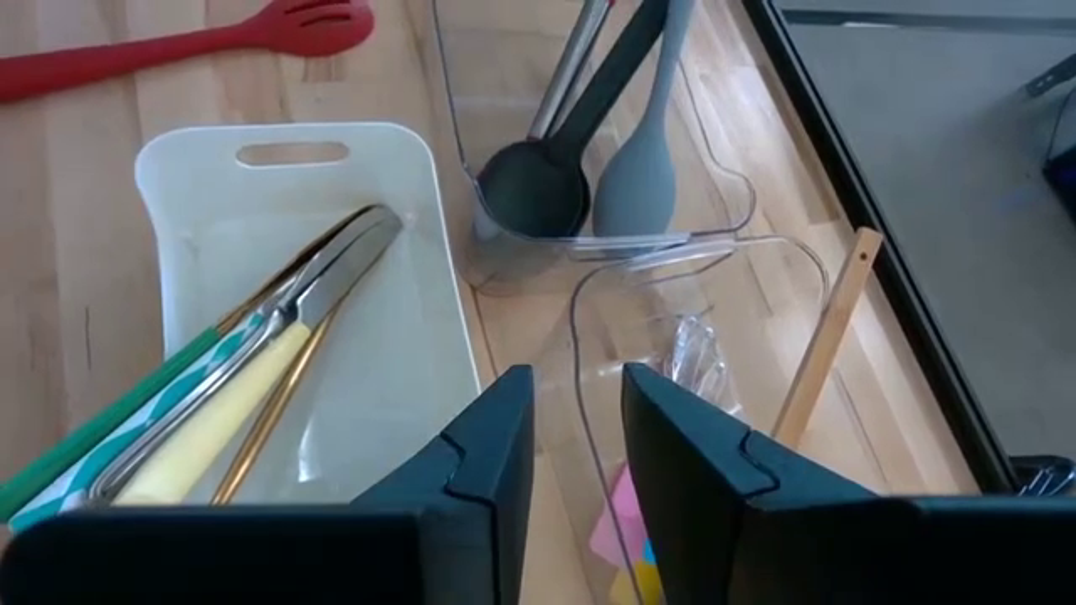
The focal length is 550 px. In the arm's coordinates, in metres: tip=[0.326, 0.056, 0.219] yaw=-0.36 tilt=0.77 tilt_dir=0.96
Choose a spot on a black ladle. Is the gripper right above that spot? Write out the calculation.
Black ladle: pixel (532, 178)
Spot straight below the gripper: (460, 475)
Offset right in the picture ≈ 0.033 m
Offset up in the picture ≈ 0.184 m
Picture right, in the arm's axes = (cos(yaw), sin(yaw)) = (cos(-0.36), sin(-0.36)) = (0.936, -0.352)
Picture up, in the arm's axes = (-sin(yaw), cos(yaw)) = (0.352, 0.936)
Move = offset right × picture right + offset up × picture up = 0.033 × (0.936, -0.352) + 0.184 × (0.352, 0.936) = (0.096, 0.161) m
New position = tip + move = (0.326, 0.056) + (0.096, 0.161) = (0.422, 0.217) m
Distance to move = √(0.096² + 0.161²) = 0.187 m
Lined up (within 0.02 m)? 0.187 ≥ 0.02, so no
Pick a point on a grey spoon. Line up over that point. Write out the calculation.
Grey spoon: pixel (636, 185)
Spot straight below the gripper: (460, 475)
Offset right in the picture ≈ 0.105 m
Offset up in the picture ≈ 0.187 m
Picture right, in the arm's axes = (cos(yaw), sin(yaw)) = (cos(-0.36), sin(-0.36)) = (0.936, -0.352)
Picture up, in the arm's axes = (-sin(yaw), cos(yaw)) = (0.352, 0.936)
Move = offset right × picture right + offset up × picture up = 0.105 × (0.936, -0.352) + 0.187 × (0.352, 0.936) = (0.164, 0.138) m
New position = tip + move = (0.326, 0.056) + (0.164, 0.138) = (0.490, 0.194) m
Distance to move = √(0.164² + 0.138²) = 0.214 m
Lined up already (within 0.02 m)? 0.214 ≥ 0.02, so no
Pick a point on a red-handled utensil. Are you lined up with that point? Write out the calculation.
Red-handled utensil: pixel (308, 27)
Spot straight below the gripper: (460, 475)
Offset right in the picture ≈ -0.124 m
Offset up in the picture ≈ 0.295 m
Picture right, in the arm's axes = (cos(yaw), sin(yaw)) = (cos(-0.36), sin(-0.36)) = (0.936, -0.352)
Picture up, in the arm's axes = (-sin(yaw), cos(yaw)) = (0.352, 0.936)
Move = offset right × picture right + offset up × picture up = -0.124 × (0.936, -0.352) + 0.295 × (0.352, 0.936) = (-0.012, 0.320) m
New position = tip + move = (0.326, 0.056) + (-0.012, 0.320) = (0.314, 0.376) m
Distance to move = √((-0.012)² + 0.320²) = 0.320 m
Lined up (within 0.02 m)? 0.320 ≥ 0.02, so no
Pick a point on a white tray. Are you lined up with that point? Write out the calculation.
White tray: pixel (237, 212)
Spot straight below the gripper: (460, 475)
Offset right in the picture ≈ -0.138 m
Offset up in the picture ≈ 0.139 m
Picture right, in the arm's axes = (cos(yaw), sin(yaw)) = (cos(-0.36), sin(-0.36)) = (0.936, -0.352)
Picture up, in the arm's axes = (-sin(yaw), cos(yaw)) = (0.352, 0.936)
Move = offset right × picture right + offset up × picture up = -0.138 × (0.936, -0.352) + 0.139 × (0.352, 0.936) = (-0.080, 0.179) m
New position = tip + move = (0.326, 0.056) + (-0.080, 0.179) = (0.246, 0.235) m
Distance to move = √((-0.080)² + 0.179²) = 0.196 m
Lined up (within 0.02 m)? 0.196 ≥ 0.02, so no
